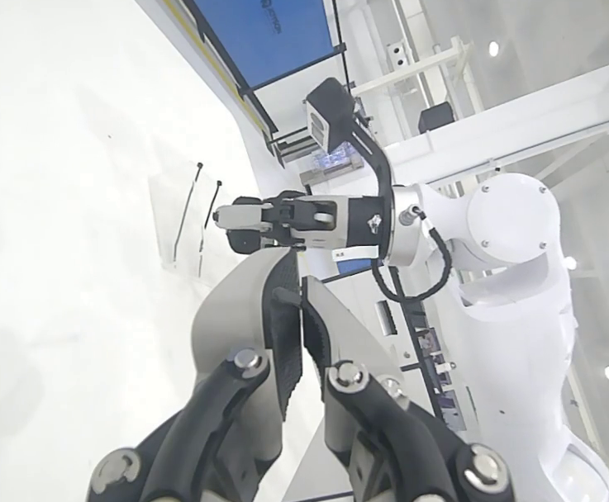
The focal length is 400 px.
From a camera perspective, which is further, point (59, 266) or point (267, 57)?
point (267, 57)

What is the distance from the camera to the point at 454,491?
6.3 cm

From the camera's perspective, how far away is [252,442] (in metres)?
0.092

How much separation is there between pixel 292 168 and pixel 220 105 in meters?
4.120

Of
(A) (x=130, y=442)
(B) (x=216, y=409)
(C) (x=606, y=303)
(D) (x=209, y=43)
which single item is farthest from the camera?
(C) (x=606, y=303)

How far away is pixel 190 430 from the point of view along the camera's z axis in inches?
2.93

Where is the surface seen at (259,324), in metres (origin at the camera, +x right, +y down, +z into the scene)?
(-0.013, 0.021, 0.103)

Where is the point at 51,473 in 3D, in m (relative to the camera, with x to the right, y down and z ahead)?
(-0.116, 0.102, 0.161)

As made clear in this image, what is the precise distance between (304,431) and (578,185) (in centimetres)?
495.2

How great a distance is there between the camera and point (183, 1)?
7.606ft

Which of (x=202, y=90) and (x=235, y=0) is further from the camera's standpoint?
(x=235, y=0)

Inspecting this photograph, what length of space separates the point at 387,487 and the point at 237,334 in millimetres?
54

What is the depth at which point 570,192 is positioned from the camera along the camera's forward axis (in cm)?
437.8

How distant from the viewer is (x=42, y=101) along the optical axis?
0.244 m

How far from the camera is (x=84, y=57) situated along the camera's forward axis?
30.7 centimetres

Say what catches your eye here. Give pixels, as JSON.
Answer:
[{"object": "ties", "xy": [187, 214]}]

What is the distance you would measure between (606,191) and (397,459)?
504.4 cm

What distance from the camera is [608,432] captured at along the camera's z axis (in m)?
4.386
